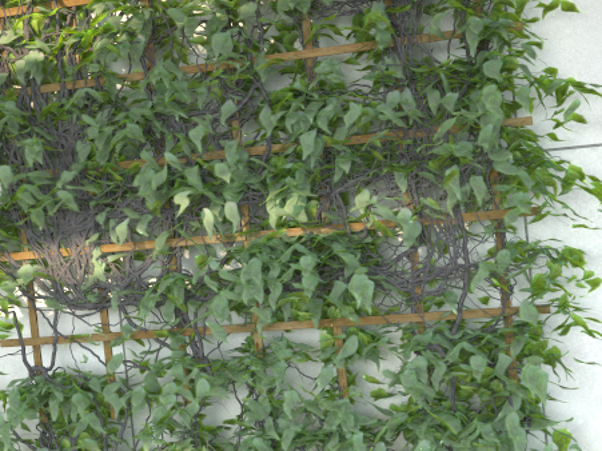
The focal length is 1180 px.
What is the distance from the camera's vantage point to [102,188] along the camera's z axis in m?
2.96

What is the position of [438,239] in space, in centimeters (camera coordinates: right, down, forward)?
(32, 3, 280)

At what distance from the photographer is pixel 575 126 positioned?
9.38 feet

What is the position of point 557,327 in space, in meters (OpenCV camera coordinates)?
(0.59, 0.24, 2.79)

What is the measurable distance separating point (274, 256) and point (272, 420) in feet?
1.39

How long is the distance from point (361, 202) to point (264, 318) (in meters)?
0.36

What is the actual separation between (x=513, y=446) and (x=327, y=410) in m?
0.43

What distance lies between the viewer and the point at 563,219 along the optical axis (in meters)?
2.88

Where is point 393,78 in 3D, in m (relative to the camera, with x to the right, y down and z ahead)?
(0.21, -0.35, 2.80)

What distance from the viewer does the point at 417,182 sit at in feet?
9.44

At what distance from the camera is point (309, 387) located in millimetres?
3042

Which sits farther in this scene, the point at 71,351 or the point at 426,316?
the point at 71,351

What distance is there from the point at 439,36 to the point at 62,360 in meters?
1.33

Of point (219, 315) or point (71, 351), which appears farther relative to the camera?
point (71, 351)

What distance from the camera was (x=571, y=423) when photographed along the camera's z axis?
2914mm

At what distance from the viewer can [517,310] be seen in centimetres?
277

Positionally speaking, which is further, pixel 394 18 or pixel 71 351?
pixel 71 351

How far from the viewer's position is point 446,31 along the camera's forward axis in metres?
2.76

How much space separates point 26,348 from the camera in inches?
126

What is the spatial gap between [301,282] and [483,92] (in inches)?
24.7

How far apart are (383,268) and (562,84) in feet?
1.98
